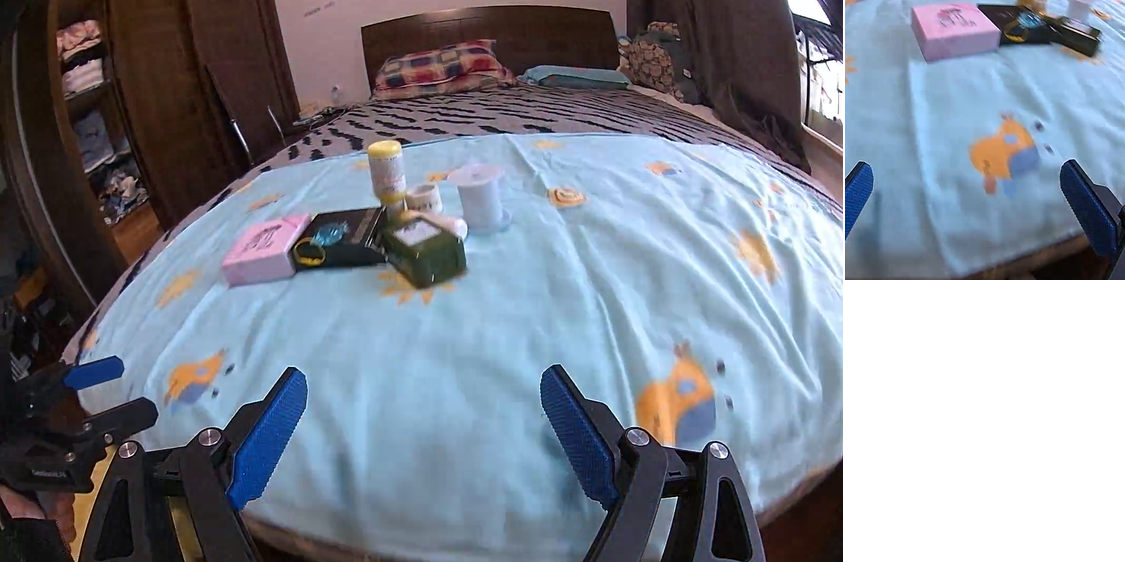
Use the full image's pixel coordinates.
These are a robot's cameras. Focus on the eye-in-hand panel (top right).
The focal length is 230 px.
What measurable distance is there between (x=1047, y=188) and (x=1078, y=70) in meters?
0.13

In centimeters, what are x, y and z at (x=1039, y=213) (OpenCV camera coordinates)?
(3.5, 4.7, 13.9)

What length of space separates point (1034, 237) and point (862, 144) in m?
0.12

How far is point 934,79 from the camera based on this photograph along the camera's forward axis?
0.600 ft

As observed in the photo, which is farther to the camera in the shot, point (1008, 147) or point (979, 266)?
point (1008, 147)

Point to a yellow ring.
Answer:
(1015, 31)

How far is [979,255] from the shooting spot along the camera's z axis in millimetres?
121

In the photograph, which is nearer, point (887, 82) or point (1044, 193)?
point (1044, 193)

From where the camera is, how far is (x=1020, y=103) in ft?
0.59

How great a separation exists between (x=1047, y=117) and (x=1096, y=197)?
99 millimetres

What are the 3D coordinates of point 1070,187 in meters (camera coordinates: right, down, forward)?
(0.041, 0.024, 0.104)

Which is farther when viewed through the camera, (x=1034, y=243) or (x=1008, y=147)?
(x=1008, y=147)

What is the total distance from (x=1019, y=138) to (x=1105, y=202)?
0.09 meters

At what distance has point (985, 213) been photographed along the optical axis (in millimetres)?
134

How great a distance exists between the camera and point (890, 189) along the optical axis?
0.13 meters

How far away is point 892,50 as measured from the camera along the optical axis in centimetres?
20.2

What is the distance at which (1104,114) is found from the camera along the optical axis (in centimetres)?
18.1

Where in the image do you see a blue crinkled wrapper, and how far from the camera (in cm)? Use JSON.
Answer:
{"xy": [1029, 19], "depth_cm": 22.3}

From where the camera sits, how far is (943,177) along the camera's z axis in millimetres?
137
